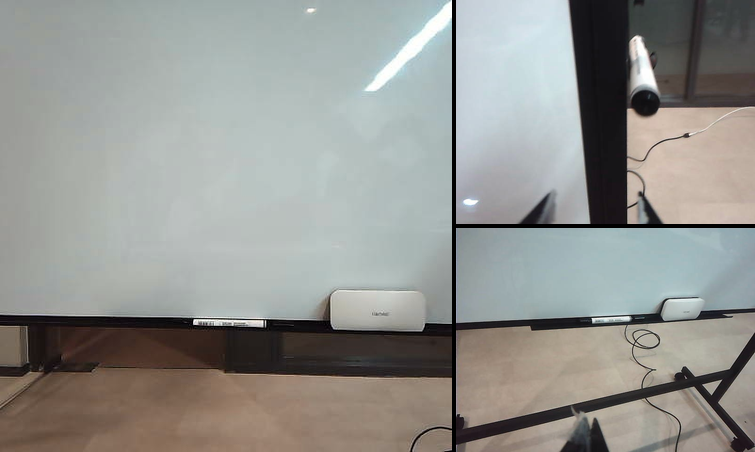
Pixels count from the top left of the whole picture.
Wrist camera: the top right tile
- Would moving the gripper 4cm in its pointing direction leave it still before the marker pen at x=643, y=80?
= Yes.
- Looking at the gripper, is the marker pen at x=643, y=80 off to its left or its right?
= right
